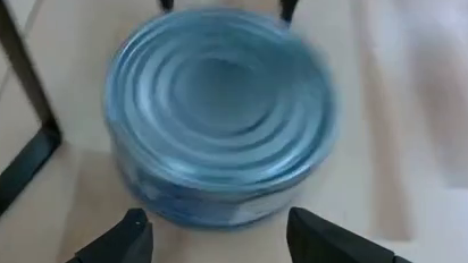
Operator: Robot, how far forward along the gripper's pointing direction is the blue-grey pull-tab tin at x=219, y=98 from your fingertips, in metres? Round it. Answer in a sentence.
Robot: Looking down the gripper's axis, the fingertips are behind the blue-grey pull-tab tin at x=219, y=98 by 0.03 metres.
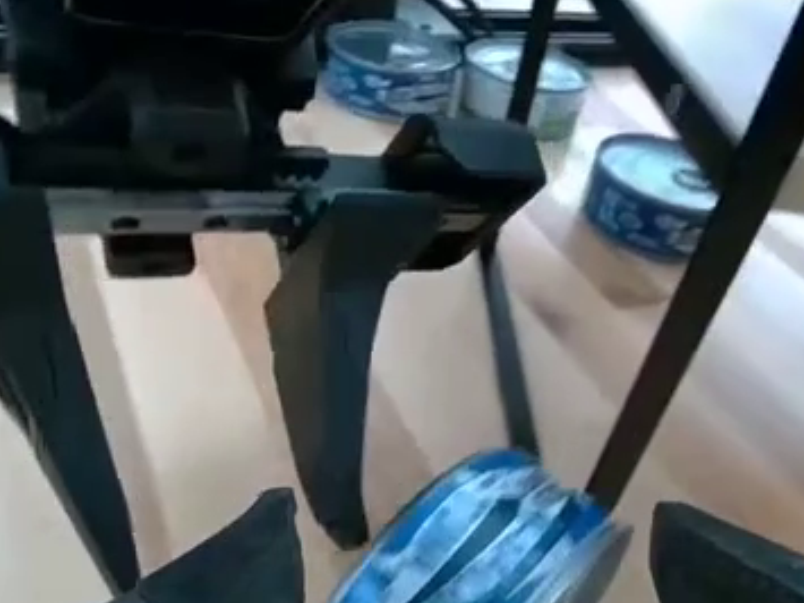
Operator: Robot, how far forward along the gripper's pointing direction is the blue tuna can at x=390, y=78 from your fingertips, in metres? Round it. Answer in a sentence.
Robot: Looking down the gripper's axis, the fingertips are behind the blue tuna can at x=390, y=78 by 0.39 metres.
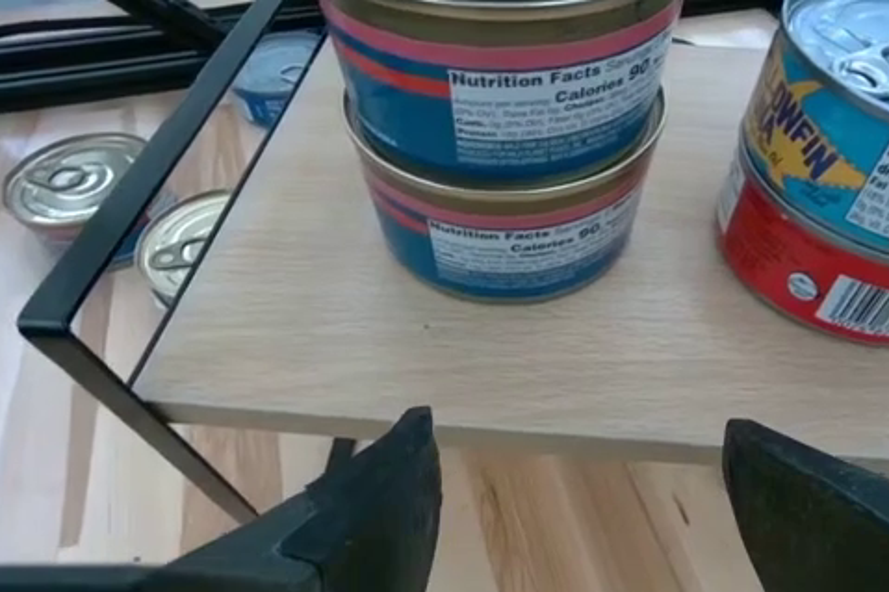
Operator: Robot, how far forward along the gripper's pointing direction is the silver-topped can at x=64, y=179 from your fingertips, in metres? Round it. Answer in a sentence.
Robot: Looking down the gripper's axis, the fingertips are behind the silver-topped can at x=64, y=179 by 0.28 metres.
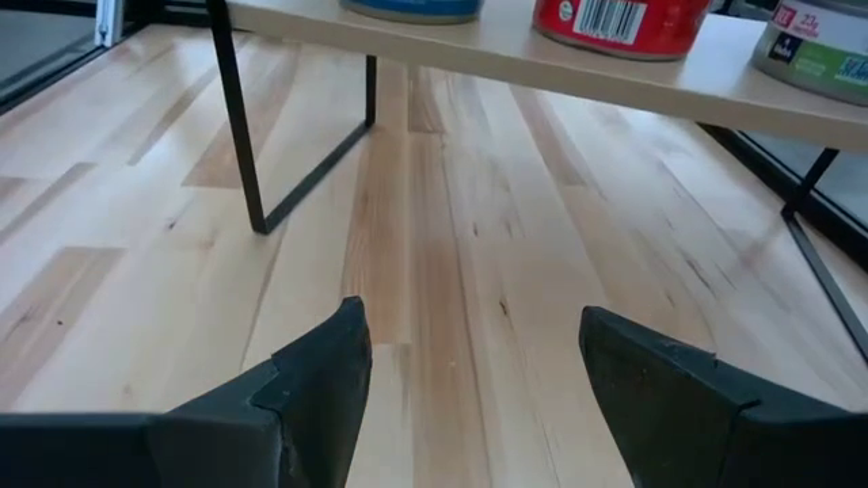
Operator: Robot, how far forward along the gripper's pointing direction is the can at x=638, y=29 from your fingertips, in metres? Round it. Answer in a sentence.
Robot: Looking down the gripper's axis, the fingertips are behind the can at x=638, y=29 by 0.12 metres.
